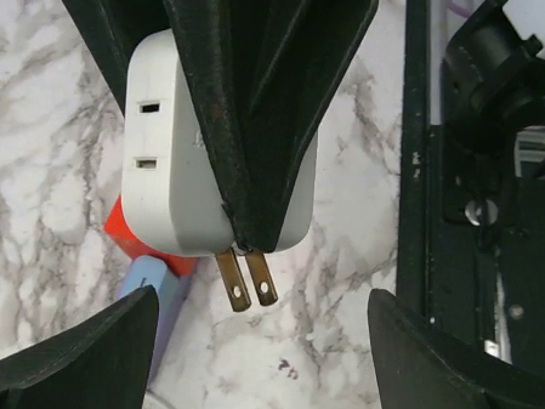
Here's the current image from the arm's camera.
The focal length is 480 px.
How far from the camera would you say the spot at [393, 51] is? 548 mm
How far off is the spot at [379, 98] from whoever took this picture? 521 mm
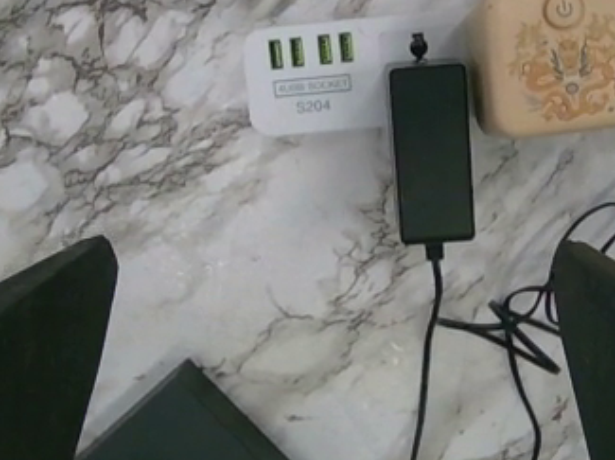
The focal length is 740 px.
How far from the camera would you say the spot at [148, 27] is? 358 mm
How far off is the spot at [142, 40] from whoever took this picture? 360 mm
